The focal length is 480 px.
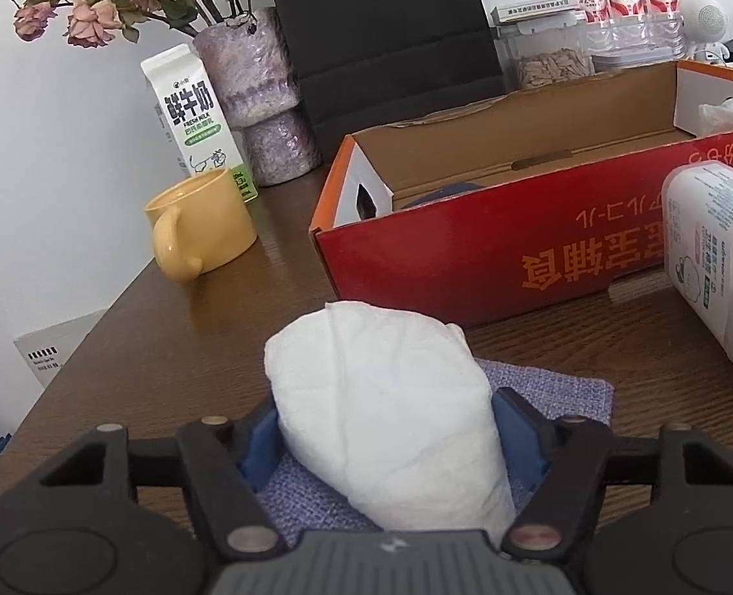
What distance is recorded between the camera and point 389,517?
0.369 feet

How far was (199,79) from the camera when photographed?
0.55 m

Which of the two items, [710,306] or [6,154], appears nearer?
[710,306]

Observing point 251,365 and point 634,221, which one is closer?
point 634,221

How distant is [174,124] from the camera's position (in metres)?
0.55

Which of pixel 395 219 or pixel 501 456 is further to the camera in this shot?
pixel 395 219

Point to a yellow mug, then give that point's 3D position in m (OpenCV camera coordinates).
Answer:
(201, 229), at (-0.151, -0.061, 0.420)

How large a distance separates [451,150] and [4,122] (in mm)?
901

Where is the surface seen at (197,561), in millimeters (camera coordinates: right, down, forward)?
(-23, 35, 54)

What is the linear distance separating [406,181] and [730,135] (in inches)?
11.40

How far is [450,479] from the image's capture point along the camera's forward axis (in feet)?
0.38

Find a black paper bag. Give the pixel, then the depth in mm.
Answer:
(385, 9), 525 mm

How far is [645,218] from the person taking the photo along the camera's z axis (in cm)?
20.0

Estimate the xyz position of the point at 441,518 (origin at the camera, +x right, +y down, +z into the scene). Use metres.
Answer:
(0.018, 0.056, 0.111)

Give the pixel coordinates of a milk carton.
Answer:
[197, 125]

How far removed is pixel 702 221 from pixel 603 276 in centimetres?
7.1

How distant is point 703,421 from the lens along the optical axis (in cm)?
14.2

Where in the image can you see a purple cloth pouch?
(554, 391)

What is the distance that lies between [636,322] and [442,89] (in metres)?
0.46

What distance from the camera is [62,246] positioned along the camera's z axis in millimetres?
863

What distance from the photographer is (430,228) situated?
208mm
